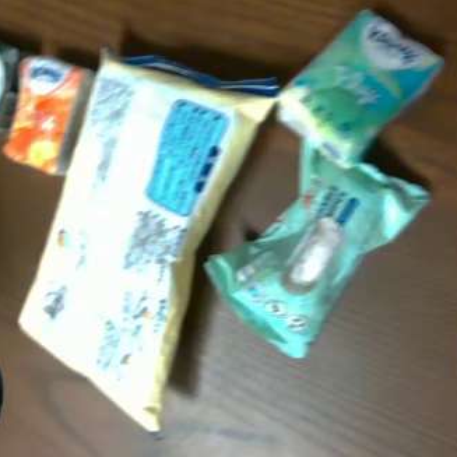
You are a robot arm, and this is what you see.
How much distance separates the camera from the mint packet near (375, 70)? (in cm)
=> 22.8 cm
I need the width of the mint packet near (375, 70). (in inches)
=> 1.9 in
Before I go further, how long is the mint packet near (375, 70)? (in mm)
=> 73 mm
